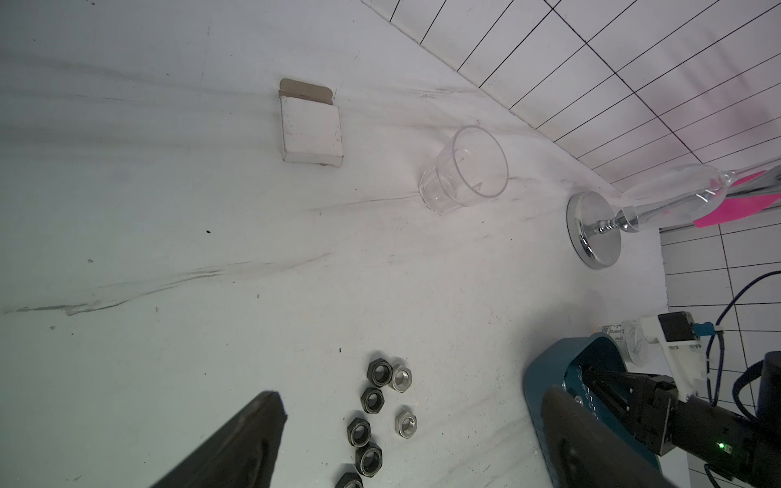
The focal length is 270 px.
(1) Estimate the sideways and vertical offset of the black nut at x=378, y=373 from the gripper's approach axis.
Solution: left: 2.4 centimeters, down: 16.2 centimeters
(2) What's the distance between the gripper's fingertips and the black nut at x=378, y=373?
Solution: 21.8 centimeters
